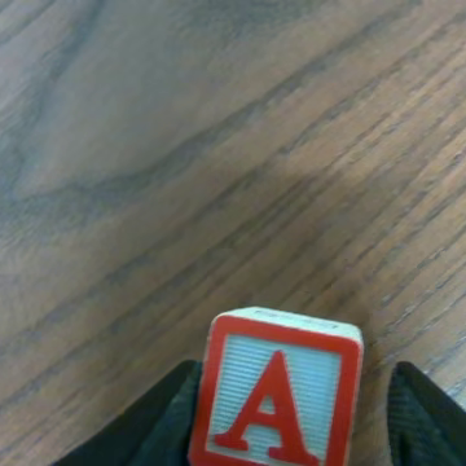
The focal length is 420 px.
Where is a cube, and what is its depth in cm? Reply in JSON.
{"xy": [282, 361], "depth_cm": 8.1}
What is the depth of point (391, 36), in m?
0.119
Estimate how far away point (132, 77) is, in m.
0.128
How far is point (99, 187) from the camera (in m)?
0.125
